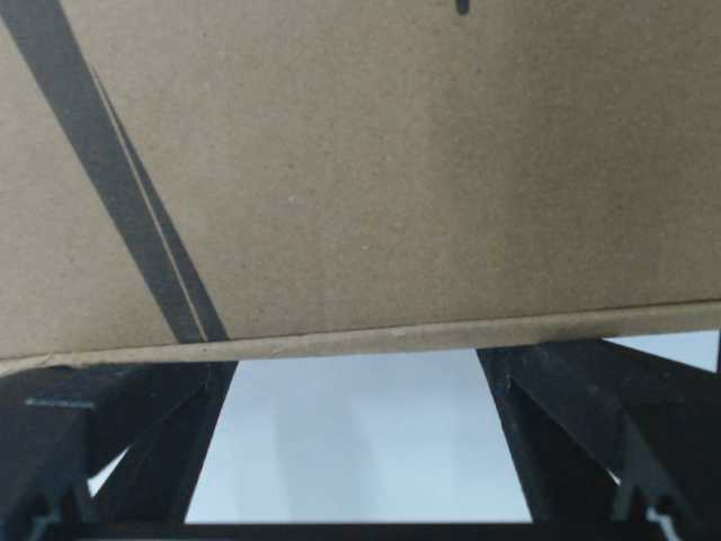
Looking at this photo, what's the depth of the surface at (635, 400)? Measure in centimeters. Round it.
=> ~9 centimeters
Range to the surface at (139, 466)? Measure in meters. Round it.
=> ~0.12 meters
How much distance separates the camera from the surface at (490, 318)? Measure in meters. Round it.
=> ~0.12 meters
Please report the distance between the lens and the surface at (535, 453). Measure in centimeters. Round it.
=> ~13 centimeters
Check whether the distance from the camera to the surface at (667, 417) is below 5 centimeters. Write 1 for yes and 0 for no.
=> 0
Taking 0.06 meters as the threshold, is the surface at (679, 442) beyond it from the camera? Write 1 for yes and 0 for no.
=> 1
